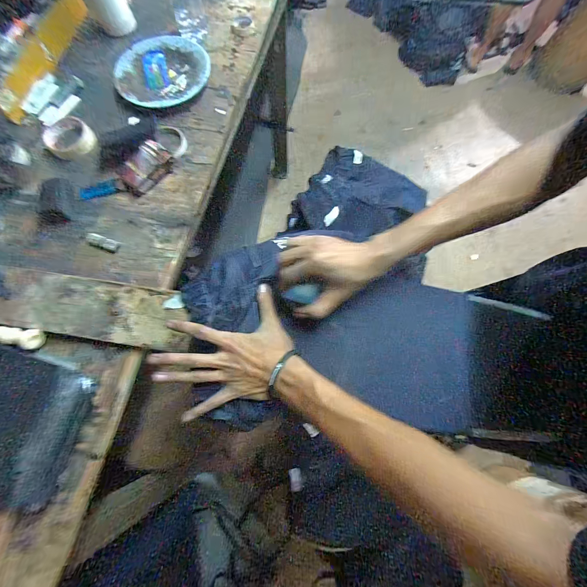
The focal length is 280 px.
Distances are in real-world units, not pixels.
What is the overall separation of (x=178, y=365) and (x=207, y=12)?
80.8 centimetres

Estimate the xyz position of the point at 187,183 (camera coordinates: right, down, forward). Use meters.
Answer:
(-0.203, -0.210, 0.539)

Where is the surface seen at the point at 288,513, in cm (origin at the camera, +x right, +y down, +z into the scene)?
(-0.7, 30.8, 39.6)

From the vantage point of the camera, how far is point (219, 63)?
0.634 m

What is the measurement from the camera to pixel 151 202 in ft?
1.726

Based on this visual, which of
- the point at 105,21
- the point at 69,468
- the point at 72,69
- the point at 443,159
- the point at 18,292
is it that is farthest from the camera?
the point at 443,159

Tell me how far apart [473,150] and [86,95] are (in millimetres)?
1803

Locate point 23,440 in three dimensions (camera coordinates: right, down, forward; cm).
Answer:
(-37.0, 20.2, 38.7)

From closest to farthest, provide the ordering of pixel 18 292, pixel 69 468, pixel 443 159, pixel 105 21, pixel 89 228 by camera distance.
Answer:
pixel 69 468 → pixel 18 292 → pixel 89 228 → pixel 105 21 → pixel 443 159

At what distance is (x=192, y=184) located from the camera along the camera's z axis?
539mm

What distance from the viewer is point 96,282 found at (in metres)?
0.450

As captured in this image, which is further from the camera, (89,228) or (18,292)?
(89,228)

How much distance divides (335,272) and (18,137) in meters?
0.686

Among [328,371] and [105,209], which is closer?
[328,371]

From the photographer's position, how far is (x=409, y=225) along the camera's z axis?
0.367 metres

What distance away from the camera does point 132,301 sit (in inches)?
17.22

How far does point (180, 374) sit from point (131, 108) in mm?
543

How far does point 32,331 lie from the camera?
0.424 meters

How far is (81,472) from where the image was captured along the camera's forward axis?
0.390 metres

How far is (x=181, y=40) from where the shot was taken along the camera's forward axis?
2.060 ft

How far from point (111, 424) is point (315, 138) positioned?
5.829 ft

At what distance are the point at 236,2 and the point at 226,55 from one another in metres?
0.185

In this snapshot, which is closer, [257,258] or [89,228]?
[257,258]
